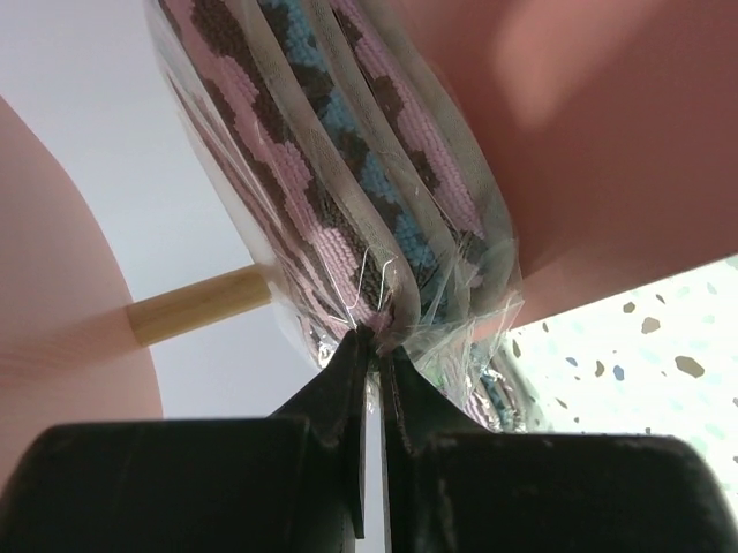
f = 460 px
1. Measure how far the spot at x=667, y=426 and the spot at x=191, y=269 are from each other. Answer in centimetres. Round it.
61
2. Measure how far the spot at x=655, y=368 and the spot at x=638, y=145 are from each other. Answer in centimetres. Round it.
32
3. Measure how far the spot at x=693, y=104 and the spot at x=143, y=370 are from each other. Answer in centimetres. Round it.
30
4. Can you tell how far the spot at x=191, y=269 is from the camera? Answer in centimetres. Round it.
67
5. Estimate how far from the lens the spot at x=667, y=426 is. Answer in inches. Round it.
14
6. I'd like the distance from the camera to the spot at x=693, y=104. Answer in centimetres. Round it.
8
